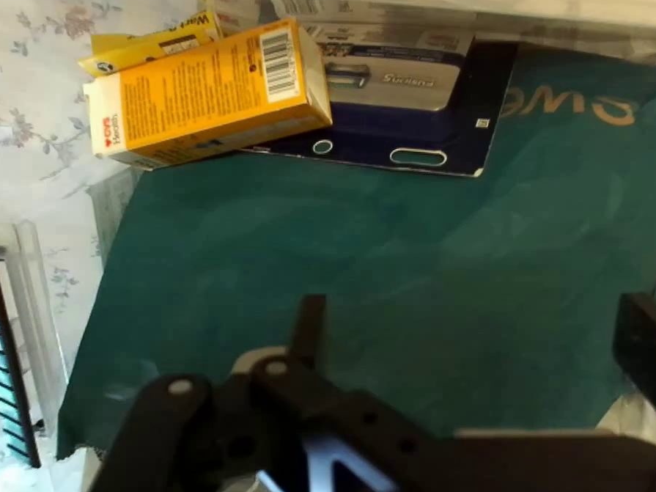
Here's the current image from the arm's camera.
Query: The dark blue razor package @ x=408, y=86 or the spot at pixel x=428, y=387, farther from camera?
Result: The dark blue razor package @ x=408, y=86.
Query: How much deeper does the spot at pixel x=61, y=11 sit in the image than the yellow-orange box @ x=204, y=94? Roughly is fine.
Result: 17 centimeters.
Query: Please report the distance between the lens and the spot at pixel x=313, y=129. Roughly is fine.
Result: 32 centimeters.
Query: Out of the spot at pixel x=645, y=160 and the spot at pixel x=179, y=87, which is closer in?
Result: The spot at pixel x=645, y=160.
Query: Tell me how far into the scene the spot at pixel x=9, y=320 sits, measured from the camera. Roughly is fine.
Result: 27 centimeters.
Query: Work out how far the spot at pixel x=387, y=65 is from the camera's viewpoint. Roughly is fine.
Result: 32 centimeters.
